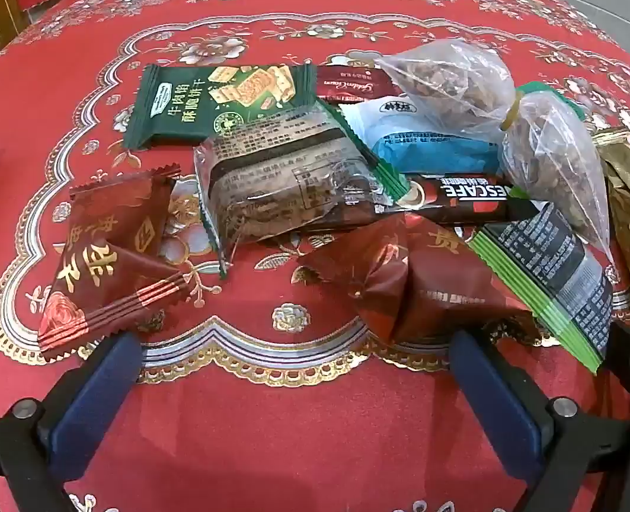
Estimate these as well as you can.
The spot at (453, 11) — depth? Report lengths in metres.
0.285
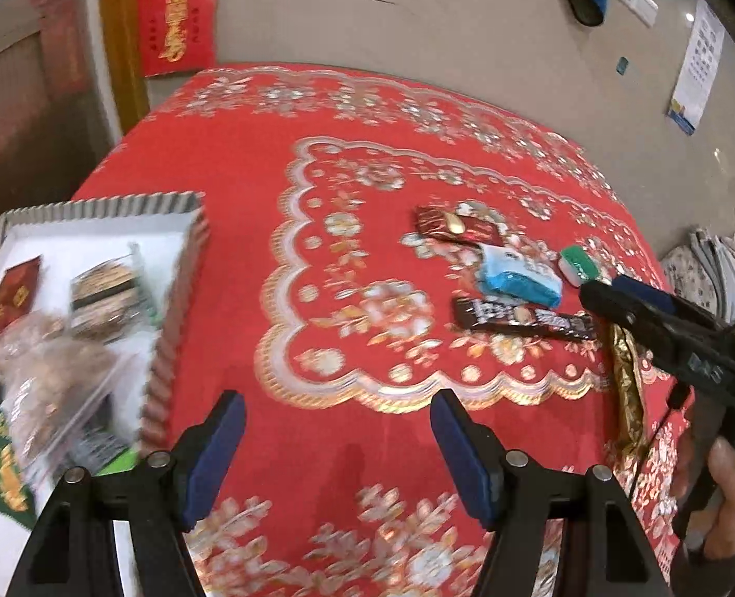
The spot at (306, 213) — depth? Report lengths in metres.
0.246
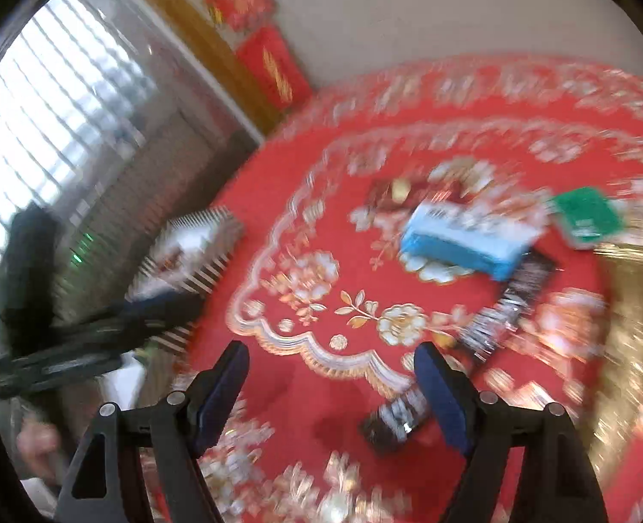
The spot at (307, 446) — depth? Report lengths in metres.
0.135
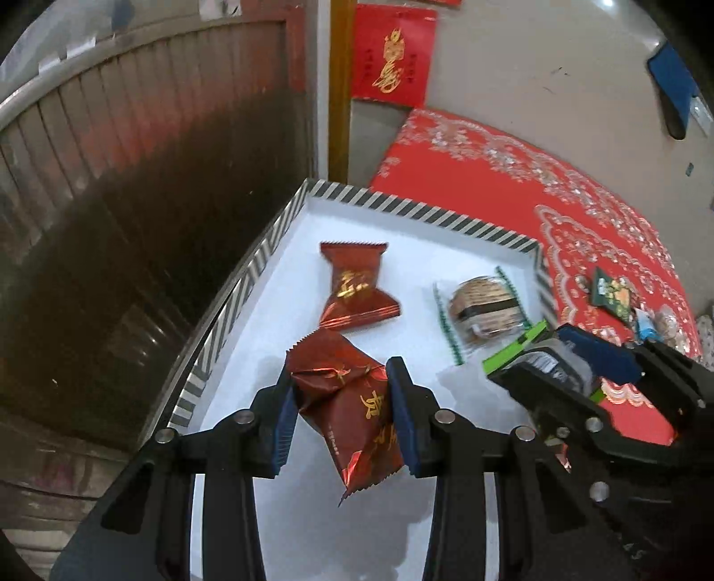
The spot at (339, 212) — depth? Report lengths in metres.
0.242
